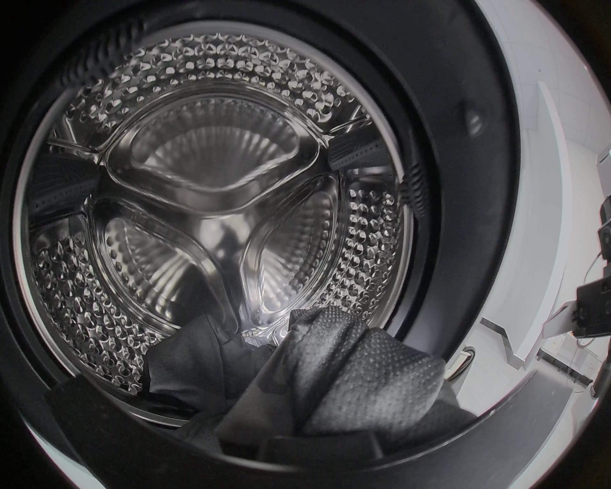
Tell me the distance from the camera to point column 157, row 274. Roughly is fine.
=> approximately 0.24 meters
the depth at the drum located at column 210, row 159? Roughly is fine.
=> approximately 0.22 meters
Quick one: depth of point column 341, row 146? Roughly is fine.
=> approximately 0.24 meters
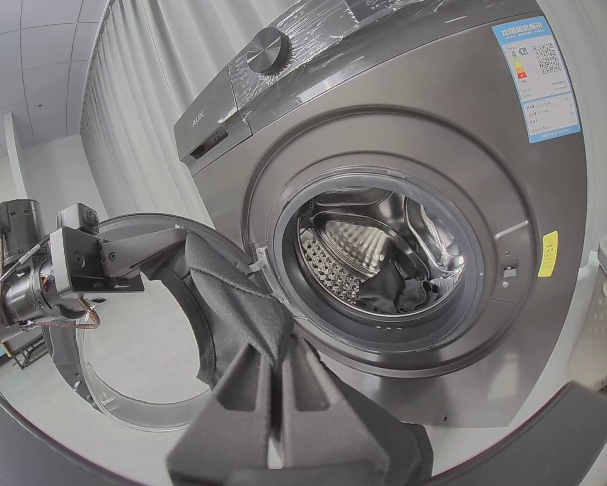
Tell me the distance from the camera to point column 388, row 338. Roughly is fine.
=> approximately 0.38 meters
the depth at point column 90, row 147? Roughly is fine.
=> approximately 2.18 meters
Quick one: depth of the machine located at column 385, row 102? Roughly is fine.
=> approximately 0.18 meters
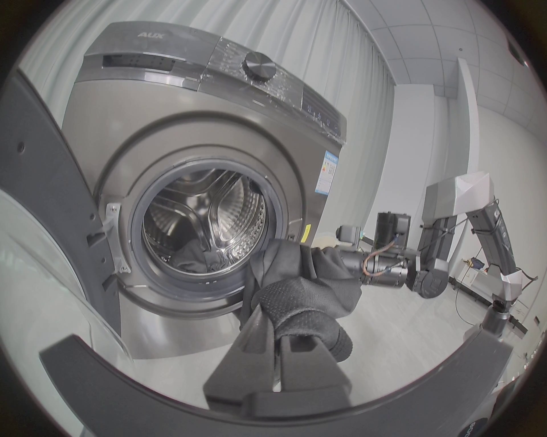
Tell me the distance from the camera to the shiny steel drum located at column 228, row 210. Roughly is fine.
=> approximately 0.59 meters
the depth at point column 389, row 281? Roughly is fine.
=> approximately 0.19 meters
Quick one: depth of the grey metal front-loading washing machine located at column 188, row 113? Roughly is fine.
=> approximately 0.17 meters
